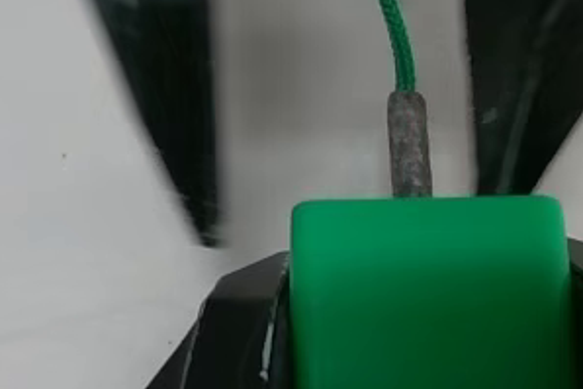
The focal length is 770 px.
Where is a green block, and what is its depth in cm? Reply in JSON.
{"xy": [429, 300], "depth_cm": 7.7}
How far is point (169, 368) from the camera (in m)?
0.072
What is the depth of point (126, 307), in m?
0.100
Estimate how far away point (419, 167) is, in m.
0.097
